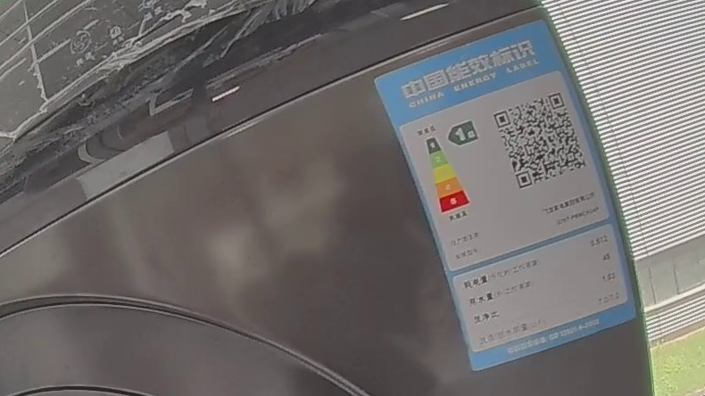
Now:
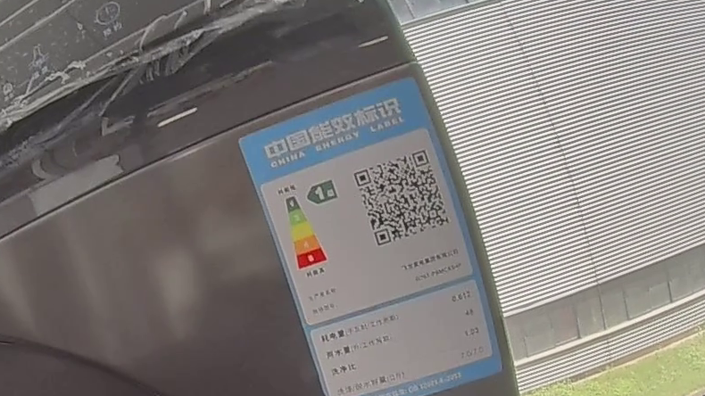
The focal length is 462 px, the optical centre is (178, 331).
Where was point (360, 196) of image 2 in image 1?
[500, 138]
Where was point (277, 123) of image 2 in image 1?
[411, 63]
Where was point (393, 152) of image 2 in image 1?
[529, 94]
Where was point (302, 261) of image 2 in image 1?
[445, 205]
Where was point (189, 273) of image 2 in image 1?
[318, 222]
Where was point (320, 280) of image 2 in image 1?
[463, 224]
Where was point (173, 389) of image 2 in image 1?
[304, 343]
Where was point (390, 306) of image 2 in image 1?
[532, 250]
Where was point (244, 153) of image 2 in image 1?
[381, 94]
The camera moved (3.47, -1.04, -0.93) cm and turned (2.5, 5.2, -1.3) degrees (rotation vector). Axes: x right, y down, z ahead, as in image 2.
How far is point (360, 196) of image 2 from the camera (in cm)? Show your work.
Match in image 1: (500, 138)
Lens distortion: too large to triangulate
Depth ≈ 15.1 cm
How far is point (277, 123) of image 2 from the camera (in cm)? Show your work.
Match in image 1: (411, 63)
Lens distortion: too large to triangulate
Depth ≈ 15.4 cm
